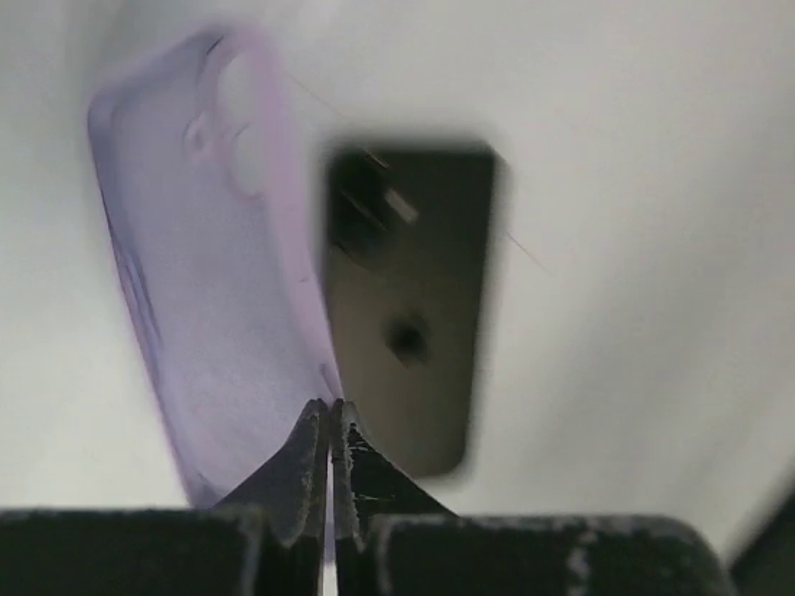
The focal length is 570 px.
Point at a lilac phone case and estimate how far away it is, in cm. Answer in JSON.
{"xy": [212, 259], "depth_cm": 20.0}
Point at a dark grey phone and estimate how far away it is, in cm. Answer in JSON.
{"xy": [409, 205], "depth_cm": 20.8}
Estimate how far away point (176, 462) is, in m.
0.225
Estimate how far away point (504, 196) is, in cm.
22.1
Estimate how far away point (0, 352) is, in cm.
19.6
